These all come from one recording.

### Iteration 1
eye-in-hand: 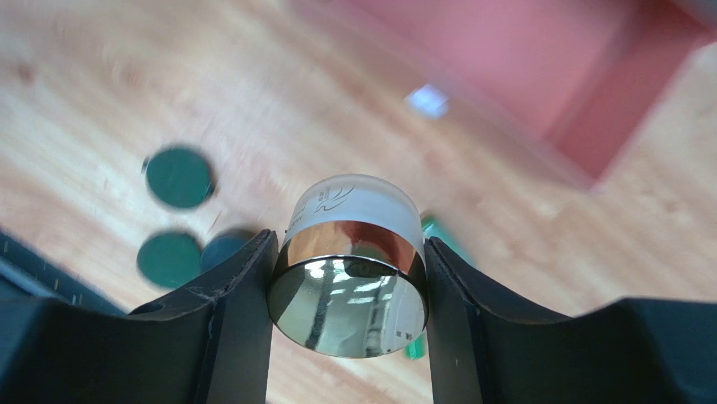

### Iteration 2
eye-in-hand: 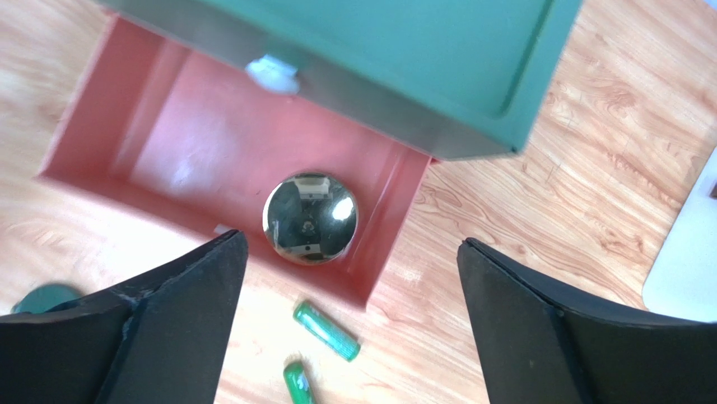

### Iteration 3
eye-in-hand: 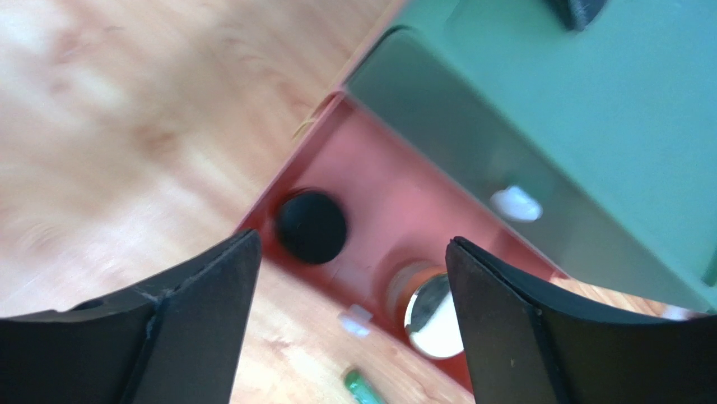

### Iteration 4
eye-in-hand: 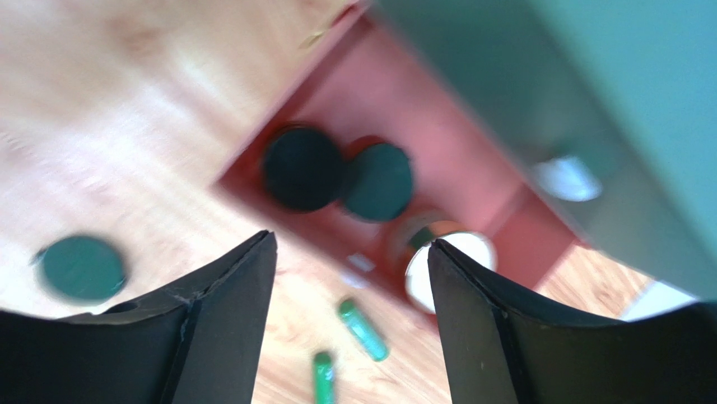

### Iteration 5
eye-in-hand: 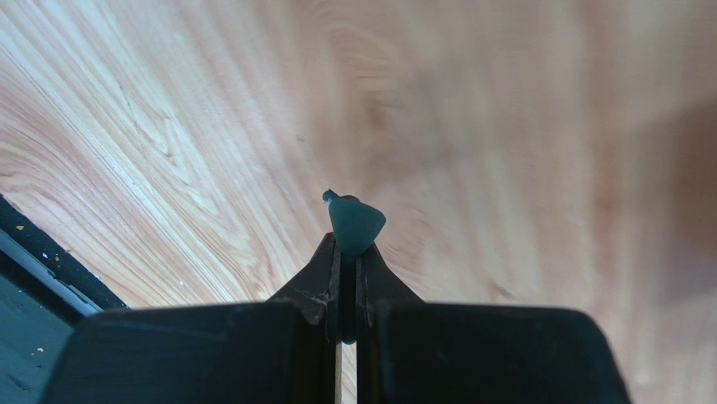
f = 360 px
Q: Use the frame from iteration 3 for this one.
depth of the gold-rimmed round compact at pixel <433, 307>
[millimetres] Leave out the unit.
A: 215
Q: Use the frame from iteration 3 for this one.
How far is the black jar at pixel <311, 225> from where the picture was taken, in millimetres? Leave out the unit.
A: 226
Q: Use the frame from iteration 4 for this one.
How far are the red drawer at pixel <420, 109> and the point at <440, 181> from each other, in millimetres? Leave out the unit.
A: 51
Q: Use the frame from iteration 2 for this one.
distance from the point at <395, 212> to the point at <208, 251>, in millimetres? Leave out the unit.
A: 137
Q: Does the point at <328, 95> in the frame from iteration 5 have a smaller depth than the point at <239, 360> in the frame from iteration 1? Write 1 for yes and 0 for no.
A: 0
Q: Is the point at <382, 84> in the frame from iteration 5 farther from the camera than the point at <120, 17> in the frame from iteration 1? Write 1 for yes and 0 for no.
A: 0
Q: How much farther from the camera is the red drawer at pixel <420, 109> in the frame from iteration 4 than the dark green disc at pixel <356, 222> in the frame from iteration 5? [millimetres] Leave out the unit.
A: 111
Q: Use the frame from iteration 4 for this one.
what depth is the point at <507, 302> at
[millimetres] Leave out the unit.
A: 78
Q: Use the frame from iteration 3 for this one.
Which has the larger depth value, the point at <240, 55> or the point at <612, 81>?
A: point at <240, 55>
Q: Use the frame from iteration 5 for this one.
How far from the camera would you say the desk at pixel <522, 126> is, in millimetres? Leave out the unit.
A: 161
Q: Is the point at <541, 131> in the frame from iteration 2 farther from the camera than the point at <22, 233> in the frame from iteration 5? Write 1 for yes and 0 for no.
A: 1
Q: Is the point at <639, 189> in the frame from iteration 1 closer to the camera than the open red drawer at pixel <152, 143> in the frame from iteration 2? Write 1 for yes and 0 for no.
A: 0
